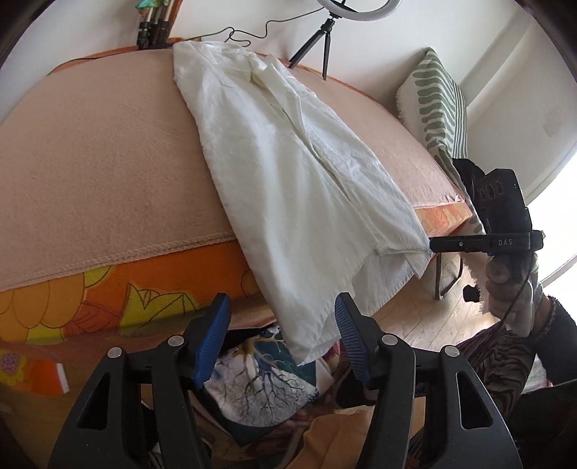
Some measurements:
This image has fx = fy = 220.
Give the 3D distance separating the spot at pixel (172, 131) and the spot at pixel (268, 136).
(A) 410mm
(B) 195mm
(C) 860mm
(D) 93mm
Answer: (D) 93mm
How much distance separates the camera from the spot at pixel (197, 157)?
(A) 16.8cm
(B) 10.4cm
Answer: (A) 16.8cm
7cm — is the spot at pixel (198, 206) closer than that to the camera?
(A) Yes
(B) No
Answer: (B) No
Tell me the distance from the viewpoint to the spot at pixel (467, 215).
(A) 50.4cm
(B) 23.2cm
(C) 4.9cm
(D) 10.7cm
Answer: (A) 50.4cm
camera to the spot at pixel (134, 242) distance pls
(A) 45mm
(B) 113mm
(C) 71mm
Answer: (B) 113mm
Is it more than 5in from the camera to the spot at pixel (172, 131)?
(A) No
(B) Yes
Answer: (B) Yes
